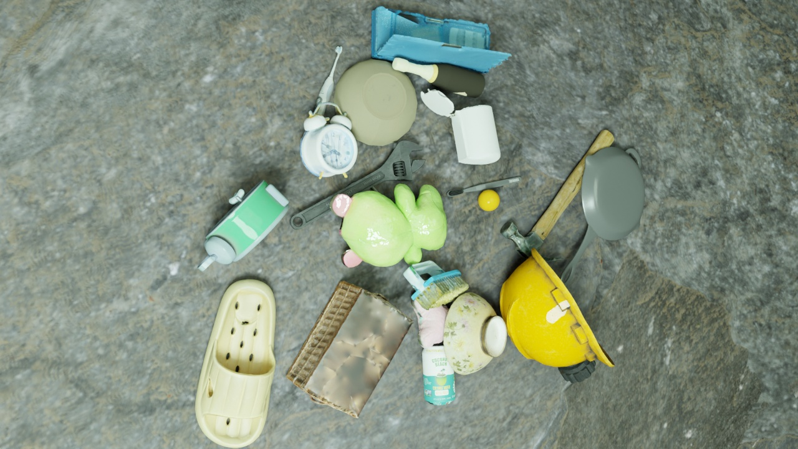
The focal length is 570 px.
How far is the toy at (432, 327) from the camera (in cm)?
101.2
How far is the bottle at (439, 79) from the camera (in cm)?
102.5
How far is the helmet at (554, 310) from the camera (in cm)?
103.5
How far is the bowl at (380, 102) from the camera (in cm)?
99.4
